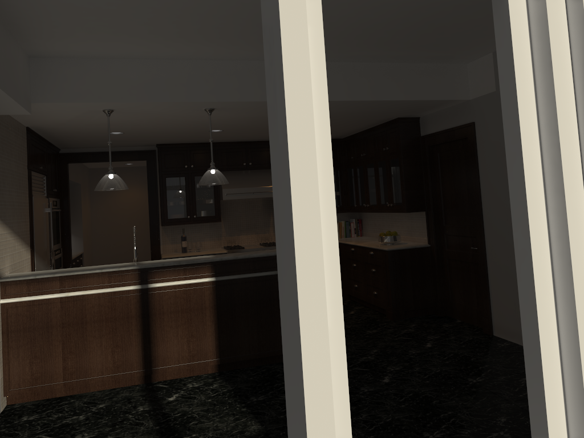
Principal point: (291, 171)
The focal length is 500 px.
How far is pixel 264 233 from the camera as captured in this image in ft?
27.4

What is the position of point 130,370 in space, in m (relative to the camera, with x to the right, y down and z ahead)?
(-1.46, 1.80, 4.55)

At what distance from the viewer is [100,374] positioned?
14.7 feet

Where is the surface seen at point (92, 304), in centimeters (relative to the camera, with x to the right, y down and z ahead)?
(-178, 119, 450)

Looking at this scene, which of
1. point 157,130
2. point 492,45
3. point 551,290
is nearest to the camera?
point 551,290

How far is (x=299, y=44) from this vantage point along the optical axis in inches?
43.8

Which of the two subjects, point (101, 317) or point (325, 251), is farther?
point (101, 317)

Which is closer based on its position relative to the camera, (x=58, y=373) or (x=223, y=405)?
(x=223, y=405)

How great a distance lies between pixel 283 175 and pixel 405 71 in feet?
15.2

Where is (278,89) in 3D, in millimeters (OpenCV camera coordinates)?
(-32, -185, 1142)

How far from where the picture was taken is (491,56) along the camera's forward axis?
5.27m

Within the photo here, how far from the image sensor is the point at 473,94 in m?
5.59

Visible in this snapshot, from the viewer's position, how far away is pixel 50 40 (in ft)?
13.3

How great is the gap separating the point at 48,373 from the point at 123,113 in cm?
250

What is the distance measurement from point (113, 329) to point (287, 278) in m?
3.94

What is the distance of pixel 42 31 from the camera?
3.84m

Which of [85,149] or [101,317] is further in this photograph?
[85,149]

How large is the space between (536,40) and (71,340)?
4431 mm

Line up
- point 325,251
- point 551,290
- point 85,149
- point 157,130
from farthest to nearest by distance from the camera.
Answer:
point 85,149, point 157,130, point 551,290, point 325,251

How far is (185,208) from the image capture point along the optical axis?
773cm

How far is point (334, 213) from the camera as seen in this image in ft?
3.85

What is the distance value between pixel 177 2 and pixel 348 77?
2.28 metres

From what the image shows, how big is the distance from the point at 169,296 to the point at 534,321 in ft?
12.7
